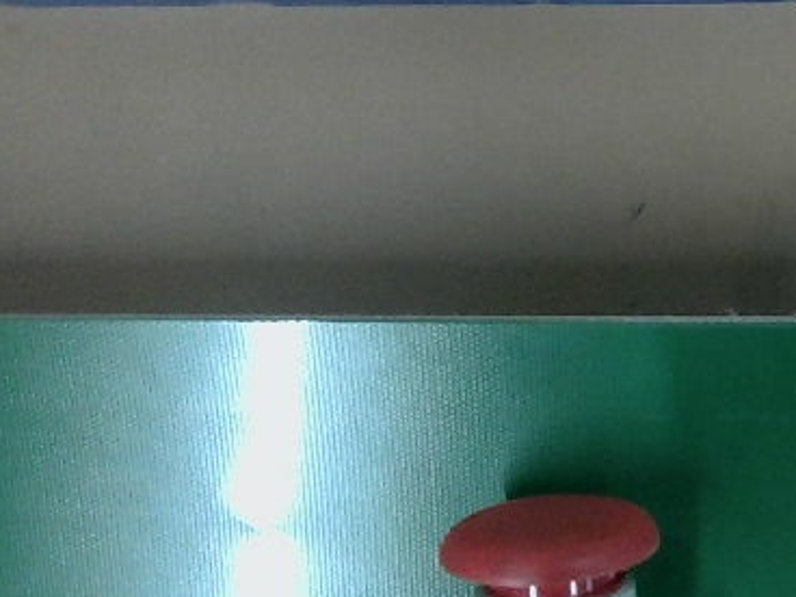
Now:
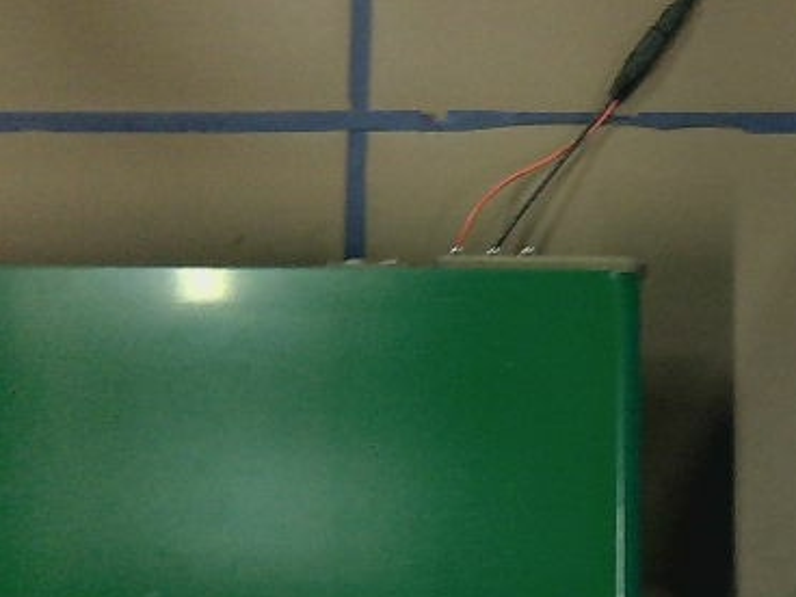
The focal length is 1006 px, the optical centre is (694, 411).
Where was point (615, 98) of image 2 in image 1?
out of view
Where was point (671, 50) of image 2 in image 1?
out of view
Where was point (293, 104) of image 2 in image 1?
out of view
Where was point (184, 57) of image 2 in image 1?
out of view
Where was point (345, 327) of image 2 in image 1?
out of view
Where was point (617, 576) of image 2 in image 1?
out of view
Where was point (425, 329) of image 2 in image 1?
out of view
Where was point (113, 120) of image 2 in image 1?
out of view
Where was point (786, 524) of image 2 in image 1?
out of view
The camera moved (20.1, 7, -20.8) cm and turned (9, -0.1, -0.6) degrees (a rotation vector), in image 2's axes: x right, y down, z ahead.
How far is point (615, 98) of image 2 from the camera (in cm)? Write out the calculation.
In image 1: out of view, so can't triangulate
Estimated depth ≈ 46.6 cm
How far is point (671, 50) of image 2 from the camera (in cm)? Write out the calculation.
In image 1: out of view, so can't triangulate
Estimated depth ≈ 46.9 cm
